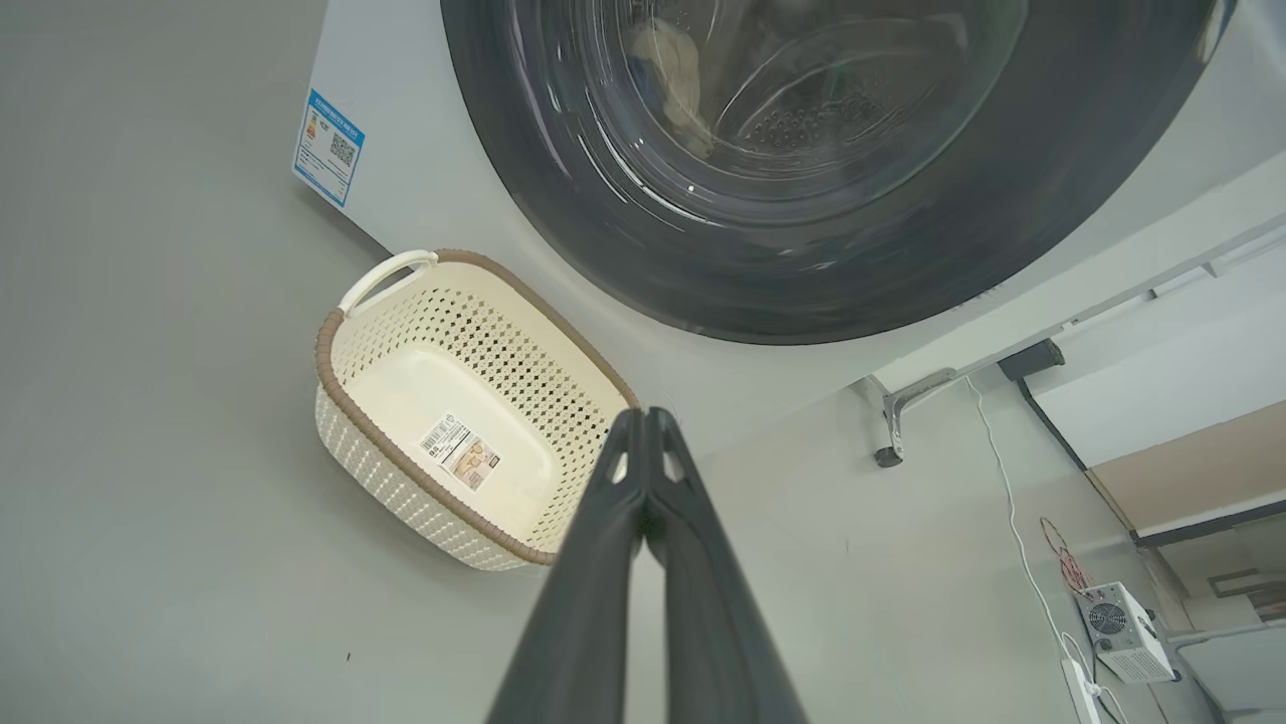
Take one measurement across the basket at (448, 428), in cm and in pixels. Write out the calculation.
Real size ≈ 24.2 cm
Edges: (384, 505), (550, 307)
Size in pixels = √((550 − 384)² + (505 − 307)²) = 258 px
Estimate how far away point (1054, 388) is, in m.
3.020
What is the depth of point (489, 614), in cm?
47.0
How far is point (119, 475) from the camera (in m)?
0.352
